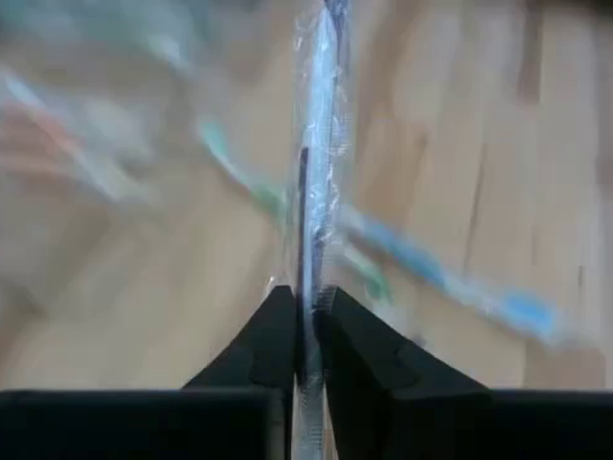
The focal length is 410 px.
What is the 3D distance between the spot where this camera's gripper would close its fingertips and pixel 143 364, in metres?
0.147

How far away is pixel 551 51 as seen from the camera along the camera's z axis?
1.471ft

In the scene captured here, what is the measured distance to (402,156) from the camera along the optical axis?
33.1cm

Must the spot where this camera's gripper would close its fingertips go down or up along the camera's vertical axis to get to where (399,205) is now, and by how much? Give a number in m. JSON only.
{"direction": "up", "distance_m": 0.038}

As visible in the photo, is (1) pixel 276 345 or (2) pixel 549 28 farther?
(2) pixel 549 28

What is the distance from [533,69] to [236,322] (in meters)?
0.385

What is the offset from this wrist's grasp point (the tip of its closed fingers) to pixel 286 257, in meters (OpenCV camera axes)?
(-0.014, -0.003, 0.155)

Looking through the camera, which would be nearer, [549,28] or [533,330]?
[533,330]

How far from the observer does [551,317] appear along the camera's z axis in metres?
0.269

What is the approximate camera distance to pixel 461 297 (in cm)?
26.7

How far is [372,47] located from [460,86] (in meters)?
0.091

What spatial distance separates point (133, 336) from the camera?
222 millimetres

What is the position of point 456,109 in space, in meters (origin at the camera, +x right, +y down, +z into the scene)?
(0.130, -0.105, 0.373)

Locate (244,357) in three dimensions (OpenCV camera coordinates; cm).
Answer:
(-1.0, 2.1, 6.6)

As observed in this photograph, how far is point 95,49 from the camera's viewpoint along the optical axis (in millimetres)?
353

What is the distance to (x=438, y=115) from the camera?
364mm

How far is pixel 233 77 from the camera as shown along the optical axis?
35.6 cm

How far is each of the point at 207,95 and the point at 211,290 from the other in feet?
0.584

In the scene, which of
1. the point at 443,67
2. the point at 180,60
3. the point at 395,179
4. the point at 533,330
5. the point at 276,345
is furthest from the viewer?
the point at 443,67

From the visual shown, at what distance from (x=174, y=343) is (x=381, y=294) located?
0.415ft

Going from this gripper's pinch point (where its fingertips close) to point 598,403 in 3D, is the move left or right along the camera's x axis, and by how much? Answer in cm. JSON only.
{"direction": "right", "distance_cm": 2.3}

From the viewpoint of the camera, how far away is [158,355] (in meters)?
0.219

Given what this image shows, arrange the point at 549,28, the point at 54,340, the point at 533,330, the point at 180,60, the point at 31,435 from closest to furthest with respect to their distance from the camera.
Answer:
the point at 31,435 < the point at 54,340 < the point at 533,330 < the point at 180,60 < the point at 549,28

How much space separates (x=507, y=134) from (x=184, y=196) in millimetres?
273

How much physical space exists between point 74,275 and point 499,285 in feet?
0.874

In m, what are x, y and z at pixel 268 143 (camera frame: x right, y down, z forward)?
(-0.030, -0.066, 0.318)
